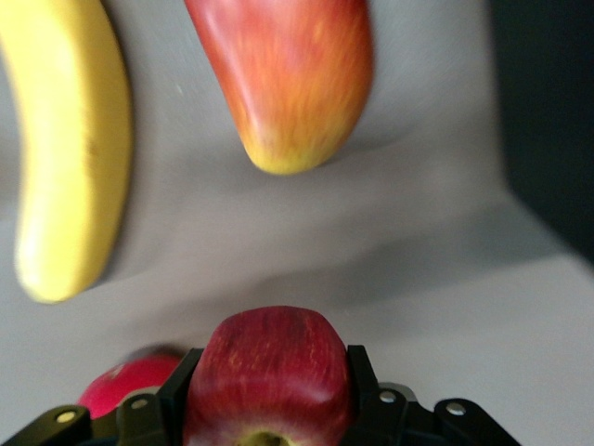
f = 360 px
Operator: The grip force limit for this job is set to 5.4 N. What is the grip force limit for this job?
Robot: The grip force limit is 5.4 N.
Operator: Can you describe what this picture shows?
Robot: A black gripper has a red apple between its jaws above a grey surface, with a banana, a red and yellow fruit and a partly hidden red object nearby.
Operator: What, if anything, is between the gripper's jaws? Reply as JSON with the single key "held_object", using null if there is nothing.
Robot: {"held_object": "red apple"}
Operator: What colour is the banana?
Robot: Bright yellow
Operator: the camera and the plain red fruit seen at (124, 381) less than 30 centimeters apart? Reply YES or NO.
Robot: YES
